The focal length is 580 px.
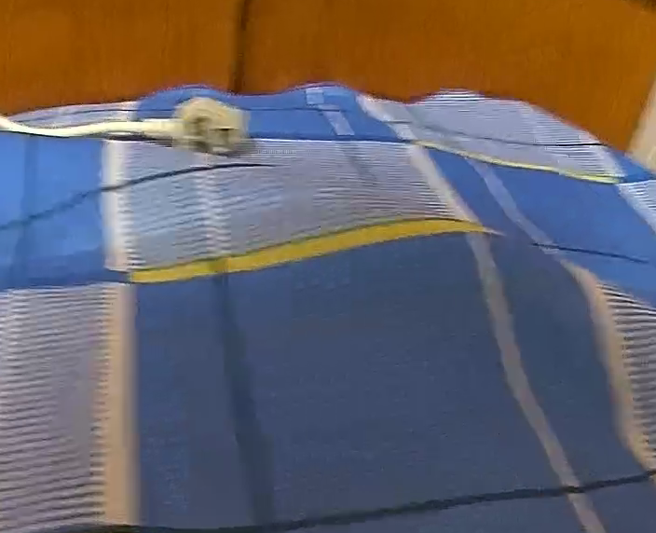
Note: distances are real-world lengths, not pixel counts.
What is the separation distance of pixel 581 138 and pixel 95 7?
365 mm

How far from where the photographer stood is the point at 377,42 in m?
0.412

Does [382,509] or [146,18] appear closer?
[382,509]

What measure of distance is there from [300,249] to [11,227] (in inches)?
4.89

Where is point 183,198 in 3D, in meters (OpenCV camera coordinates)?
(-0.056, -0.029, 0.220)

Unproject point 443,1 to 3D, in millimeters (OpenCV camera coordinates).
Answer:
(86, -210, 403)

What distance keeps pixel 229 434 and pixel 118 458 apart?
0.102ft

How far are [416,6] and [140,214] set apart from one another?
290 mm

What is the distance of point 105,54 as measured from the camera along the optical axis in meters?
0.361

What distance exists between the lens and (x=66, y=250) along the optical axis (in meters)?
0.211

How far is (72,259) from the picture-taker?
0.679 feet

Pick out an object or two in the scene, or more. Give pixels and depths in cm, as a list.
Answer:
- plug [209,124]: 28.4 cm

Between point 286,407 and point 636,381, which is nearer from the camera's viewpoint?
point 286,407

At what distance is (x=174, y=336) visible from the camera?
178 mm

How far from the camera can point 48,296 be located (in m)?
0.187

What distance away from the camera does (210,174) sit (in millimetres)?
225

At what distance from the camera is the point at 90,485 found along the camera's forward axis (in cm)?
12.7

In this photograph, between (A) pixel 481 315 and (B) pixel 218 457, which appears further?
(A) pixel 481 315
